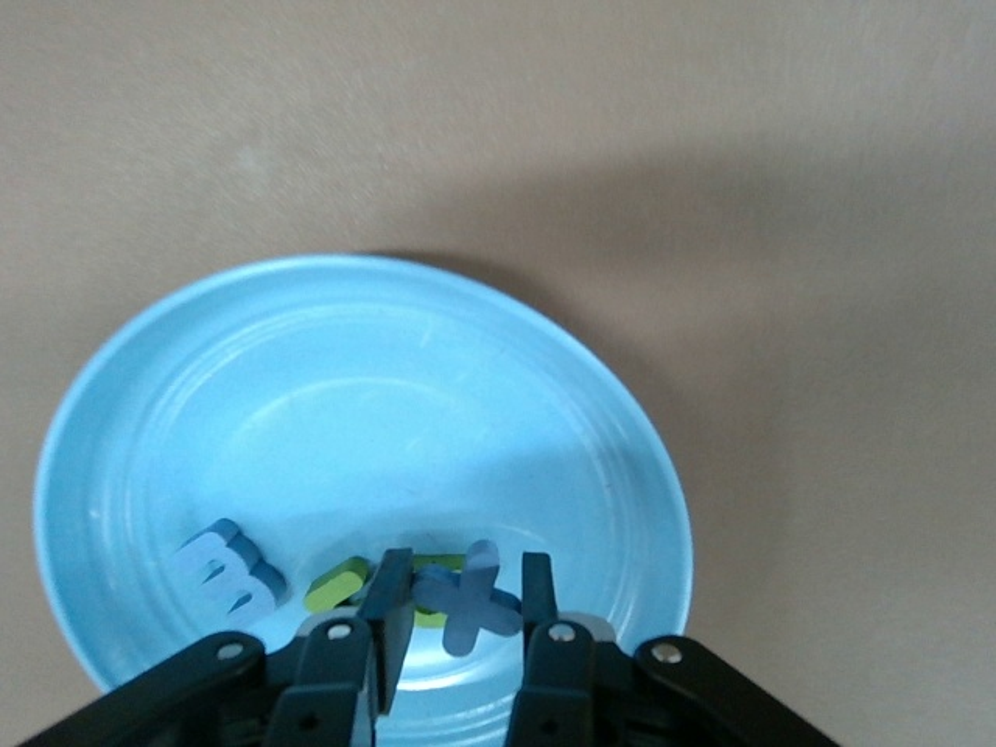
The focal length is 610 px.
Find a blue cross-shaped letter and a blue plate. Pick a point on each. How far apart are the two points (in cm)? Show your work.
Blue cross-shaped letter: at (464, 595), depth ≈ 14.6 cm
Blue plate: at (347, 405), depth ≈ 18.8 cm
Difference in the image plane ≈ 5.9 cm
Depth difference = 18.8 - 14.6 = 4.2 cm
Straight-line distance = √(difference in the image plane² + depth difference²) = √(5.9² + 4.2²) = 7.2 cm
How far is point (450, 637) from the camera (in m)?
0.148
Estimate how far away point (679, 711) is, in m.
0.099
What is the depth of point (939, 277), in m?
0.175
